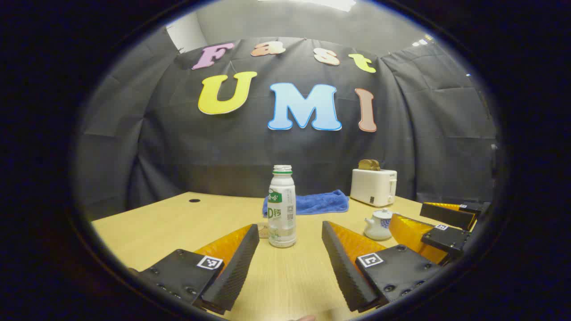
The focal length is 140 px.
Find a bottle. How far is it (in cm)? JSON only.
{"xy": [282, 187], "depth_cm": 26.0}
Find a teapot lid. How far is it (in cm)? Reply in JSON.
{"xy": [383, 213], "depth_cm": 28.2}
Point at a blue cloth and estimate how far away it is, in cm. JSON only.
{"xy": [328, 202], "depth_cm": 49.4}
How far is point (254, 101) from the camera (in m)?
0.66
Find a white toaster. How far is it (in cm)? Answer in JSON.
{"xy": [373, 183], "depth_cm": 54.2}
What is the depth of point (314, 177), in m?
0.67
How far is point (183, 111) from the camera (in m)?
0.63
